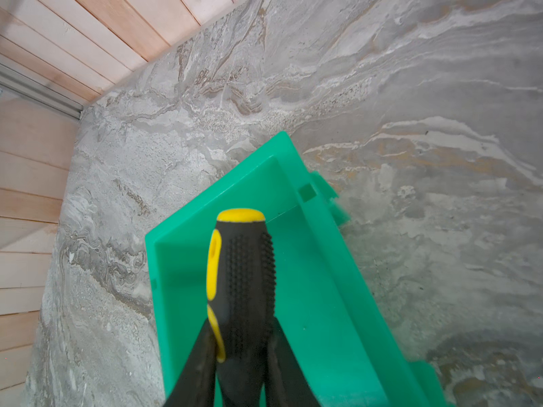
Query: Quick one: depth of the surface at x=334, y=154 in meters? Answer in JSON.
Result: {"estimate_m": 0.181}
Query: depth from camera for the surface at x=89, y=245
(Unit: meters) Answer in JSON.
Result: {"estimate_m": 0.336}
Query: From the camera, how far is the surface at x=358, y=40 in meters? Answer in JSON.
Result: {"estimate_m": 0.188}
Query: Guess how far the surface at x=439, y=378 is from the lens. (Unit: meters) Answer in JSON.
Result: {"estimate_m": 0.135}
